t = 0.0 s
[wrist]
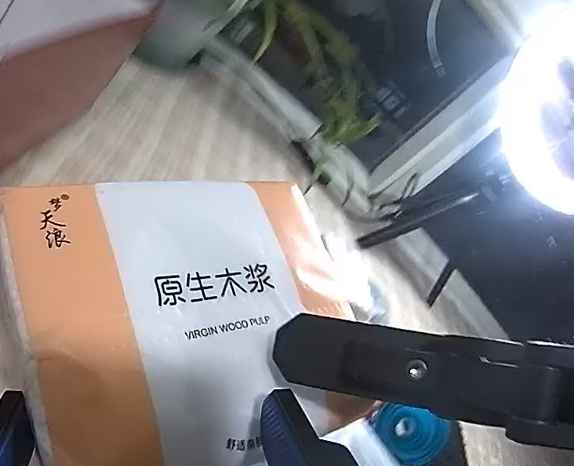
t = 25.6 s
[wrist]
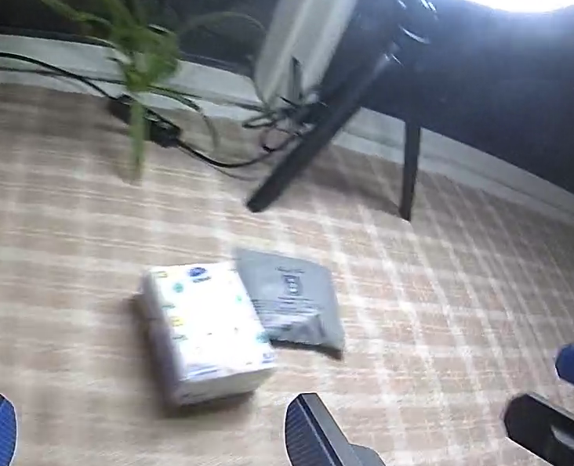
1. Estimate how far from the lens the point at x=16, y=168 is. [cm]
29.3 centimeters
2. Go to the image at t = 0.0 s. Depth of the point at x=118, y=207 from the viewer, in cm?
12.1 centimeters
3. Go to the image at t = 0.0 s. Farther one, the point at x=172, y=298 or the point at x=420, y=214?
The point at x=420, y=214
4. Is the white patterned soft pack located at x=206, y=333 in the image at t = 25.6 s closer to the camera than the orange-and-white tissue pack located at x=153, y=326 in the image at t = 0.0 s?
No
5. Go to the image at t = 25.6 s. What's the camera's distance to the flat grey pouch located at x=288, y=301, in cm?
30.2 centimeters
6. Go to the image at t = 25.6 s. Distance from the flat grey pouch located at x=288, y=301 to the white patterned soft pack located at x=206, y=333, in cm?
7.8 centimeters
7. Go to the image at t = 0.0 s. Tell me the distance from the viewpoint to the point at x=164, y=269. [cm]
12.0 centimeters
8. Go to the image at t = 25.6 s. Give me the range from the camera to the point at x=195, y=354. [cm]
22.4 centimeters
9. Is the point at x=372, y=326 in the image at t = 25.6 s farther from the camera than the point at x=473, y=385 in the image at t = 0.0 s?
Yes
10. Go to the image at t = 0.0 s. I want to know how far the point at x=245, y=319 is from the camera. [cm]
12.8 centimeters
